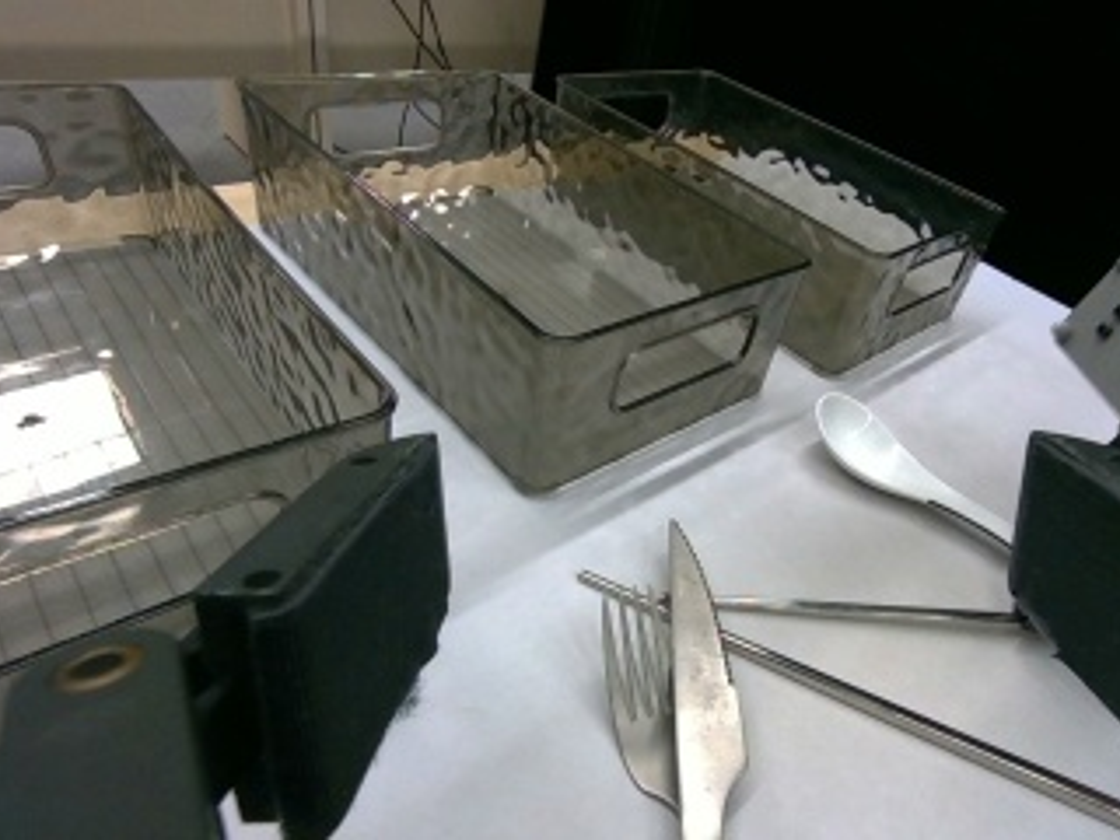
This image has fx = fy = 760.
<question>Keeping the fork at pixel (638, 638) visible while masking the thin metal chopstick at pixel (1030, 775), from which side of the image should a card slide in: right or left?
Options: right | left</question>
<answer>right</answer>
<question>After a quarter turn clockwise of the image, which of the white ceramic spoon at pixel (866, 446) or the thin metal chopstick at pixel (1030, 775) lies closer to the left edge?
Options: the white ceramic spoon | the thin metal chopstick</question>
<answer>the thin metal chopstick</answer>
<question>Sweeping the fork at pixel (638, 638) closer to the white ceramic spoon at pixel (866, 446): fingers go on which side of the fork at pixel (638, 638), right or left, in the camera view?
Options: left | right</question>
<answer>left</answer>
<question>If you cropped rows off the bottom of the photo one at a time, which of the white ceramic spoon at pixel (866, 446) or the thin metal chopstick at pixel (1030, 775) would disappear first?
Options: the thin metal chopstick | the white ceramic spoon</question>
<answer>the thin metal chopstick</answer>
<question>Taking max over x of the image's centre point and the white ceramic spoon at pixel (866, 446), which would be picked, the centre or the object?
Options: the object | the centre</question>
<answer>the object</answer>
